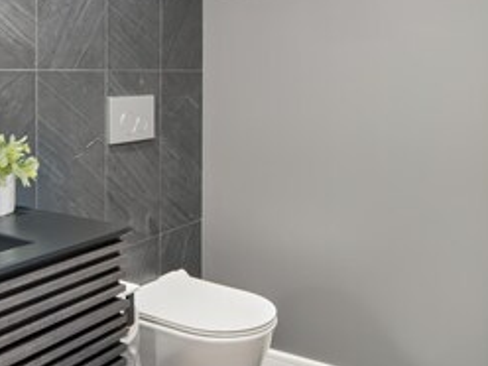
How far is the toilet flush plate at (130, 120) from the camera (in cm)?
225.0
